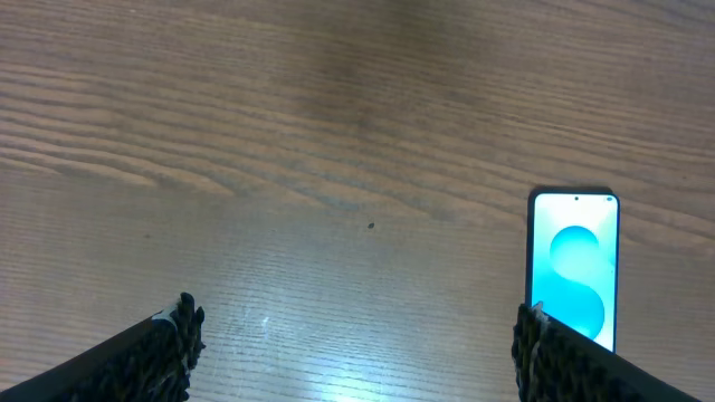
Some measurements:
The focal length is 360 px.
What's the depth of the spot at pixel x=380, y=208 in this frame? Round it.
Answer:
Around 30cm.
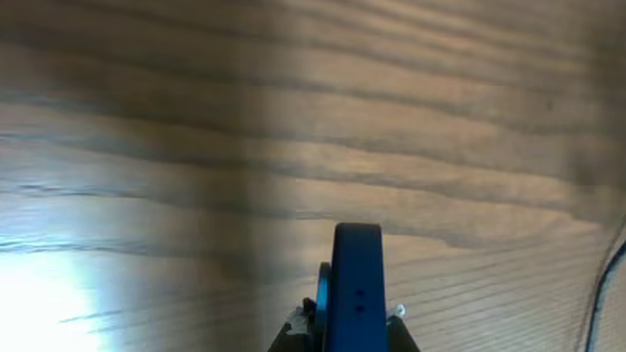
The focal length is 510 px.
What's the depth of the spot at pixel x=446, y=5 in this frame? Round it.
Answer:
Around 17cm.
